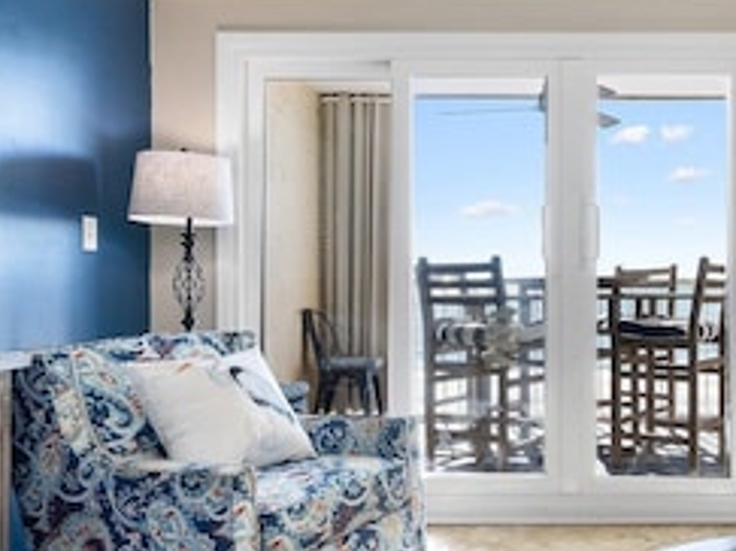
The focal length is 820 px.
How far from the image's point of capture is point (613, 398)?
3451 mm

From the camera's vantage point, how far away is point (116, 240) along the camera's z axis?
3.50 metres

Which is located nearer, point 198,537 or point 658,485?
point 198,537

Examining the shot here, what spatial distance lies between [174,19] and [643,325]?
236cm

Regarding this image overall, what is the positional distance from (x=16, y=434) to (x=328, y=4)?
81.6 inches

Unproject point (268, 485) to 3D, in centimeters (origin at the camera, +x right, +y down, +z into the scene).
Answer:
(-23, 56, 233)

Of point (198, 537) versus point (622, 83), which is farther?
point (622, 83)

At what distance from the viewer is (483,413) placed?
357 centimetres

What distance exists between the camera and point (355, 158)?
12.5 feet

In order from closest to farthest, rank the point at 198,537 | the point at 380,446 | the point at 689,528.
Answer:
the point at 198,537, the point at 380,446, the point at 689,528

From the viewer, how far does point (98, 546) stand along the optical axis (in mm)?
2245

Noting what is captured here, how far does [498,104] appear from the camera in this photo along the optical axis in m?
3.47

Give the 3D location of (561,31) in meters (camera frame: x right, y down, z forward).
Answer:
(0.82, -1.01, 3.30)

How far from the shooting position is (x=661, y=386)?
3.41m

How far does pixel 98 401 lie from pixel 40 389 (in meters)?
0.18

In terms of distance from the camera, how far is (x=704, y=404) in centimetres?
337

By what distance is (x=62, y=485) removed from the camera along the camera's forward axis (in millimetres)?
2287

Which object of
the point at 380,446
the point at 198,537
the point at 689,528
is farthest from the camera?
the point at 689,528

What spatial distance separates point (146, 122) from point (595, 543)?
2494 mm

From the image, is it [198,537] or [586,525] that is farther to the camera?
[586,525]

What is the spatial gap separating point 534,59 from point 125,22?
1609 mm

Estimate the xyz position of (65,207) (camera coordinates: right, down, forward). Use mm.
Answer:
(-979, -236, 3172)

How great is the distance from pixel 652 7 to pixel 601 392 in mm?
1651
